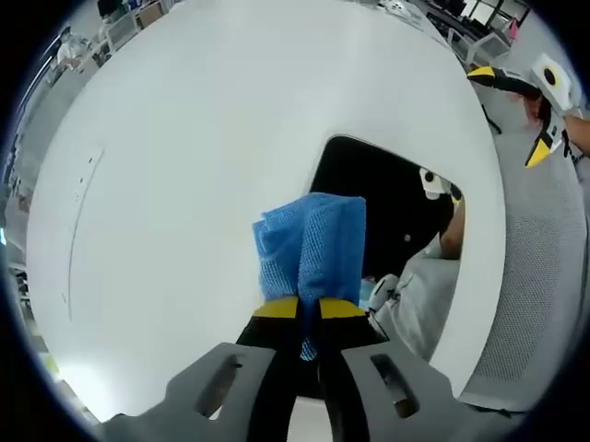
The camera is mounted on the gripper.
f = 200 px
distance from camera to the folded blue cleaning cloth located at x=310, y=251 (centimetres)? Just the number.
11.4

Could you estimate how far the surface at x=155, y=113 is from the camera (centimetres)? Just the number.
17.0

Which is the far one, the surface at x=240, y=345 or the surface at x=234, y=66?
surface at x=234, y=66

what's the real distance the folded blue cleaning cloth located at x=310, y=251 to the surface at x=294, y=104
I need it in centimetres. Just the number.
15.0

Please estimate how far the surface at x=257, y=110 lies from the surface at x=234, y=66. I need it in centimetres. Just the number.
10.3

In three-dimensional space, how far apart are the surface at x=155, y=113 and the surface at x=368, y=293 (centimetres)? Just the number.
31.0

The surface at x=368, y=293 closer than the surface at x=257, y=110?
Yes

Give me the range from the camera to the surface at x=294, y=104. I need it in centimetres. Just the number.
17.6

